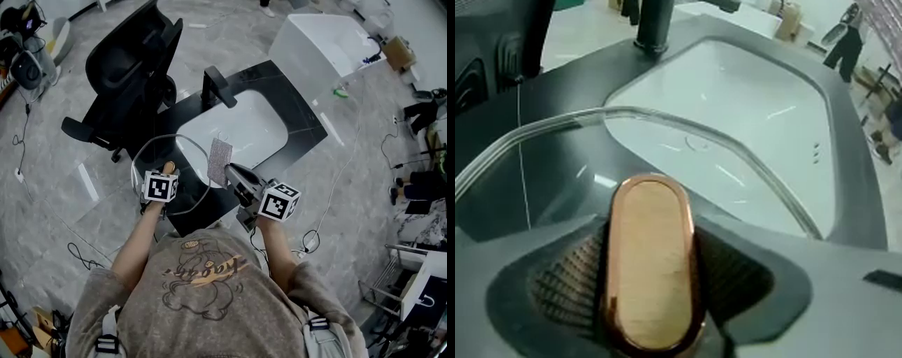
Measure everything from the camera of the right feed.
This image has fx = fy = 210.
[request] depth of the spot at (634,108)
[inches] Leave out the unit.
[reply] 9.2
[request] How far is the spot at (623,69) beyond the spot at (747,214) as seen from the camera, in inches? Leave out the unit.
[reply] 3.2
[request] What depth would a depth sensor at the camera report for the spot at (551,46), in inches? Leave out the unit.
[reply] 59.2
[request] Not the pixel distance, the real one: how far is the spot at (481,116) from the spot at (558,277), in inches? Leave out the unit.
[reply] 8.1
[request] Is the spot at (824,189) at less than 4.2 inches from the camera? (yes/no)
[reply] No.
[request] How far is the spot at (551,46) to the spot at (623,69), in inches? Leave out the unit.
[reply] 77.3
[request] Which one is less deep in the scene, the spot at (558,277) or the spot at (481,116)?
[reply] spot at (558,277)
